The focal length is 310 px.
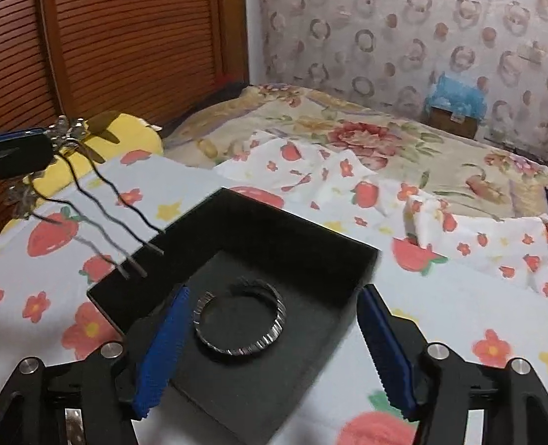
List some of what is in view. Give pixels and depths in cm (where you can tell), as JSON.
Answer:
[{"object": "white sheet", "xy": [450, 326], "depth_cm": 18.7}, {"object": "hair comb", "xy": [99, 202], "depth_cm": 32.4}, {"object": "silver bangle", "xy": [240, 318]}, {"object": "slatted wooden wardrobe", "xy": [79, 4], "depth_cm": 56.8}, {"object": "black box", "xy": [118, 301], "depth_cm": 17.7}]

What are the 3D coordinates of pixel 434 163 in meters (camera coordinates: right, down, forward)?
(0.541, -0.196, 0.910)

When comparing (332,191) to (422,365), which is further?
(332,191)

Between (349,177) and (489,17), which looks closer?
(349,177)

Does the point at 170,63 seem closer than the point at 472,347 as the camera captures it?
No

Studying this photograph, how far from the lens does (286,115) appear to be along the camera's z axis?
3.766 ft

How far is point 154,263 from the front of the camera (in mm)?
194

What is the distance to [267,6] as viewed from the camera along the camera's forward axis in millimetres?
1780

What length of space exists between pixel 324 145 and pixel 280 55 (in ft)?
4.558

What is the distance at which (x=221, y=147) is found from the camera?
3.038 ft

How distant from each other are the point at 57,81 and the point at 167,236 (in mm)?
800

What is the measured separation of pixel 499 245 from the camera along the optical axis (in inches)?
22.41

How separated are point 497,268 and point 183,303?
1.911 feet

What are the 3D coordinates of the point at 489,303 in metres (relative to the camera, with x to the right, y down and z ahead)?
(0.173, 0.067, 0.195)

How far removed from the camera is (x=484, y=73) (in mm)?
1336

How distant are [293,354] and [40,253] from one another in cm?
28.0

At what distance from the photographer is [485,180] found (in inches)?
32.66

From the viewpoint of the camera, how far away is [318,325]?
0.199 metres
